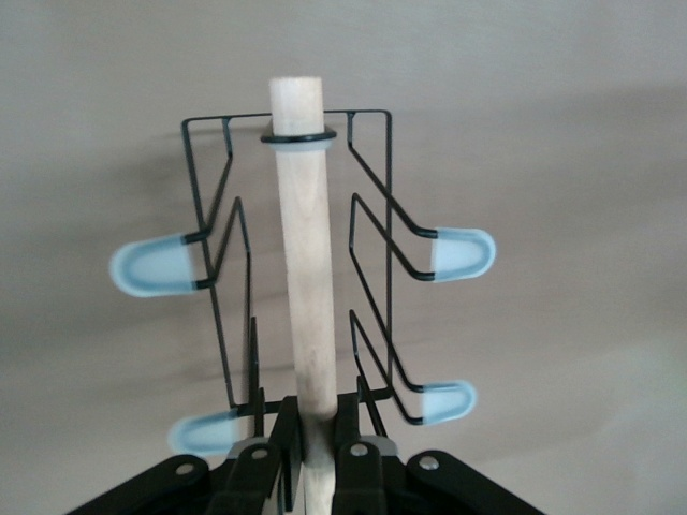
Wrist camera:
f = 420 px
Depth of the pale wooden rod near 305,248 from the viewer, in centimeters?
around 12.1 centimeters
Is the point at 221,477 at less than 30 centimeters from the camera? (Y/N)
Y
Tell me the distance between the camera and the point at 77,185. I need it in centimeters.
around 32.7 centimeters
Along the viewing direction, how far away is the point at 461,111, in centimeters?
around 36.6 centimeters
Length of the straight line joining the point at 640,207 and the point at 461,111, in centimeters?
around 23.9 centimeters
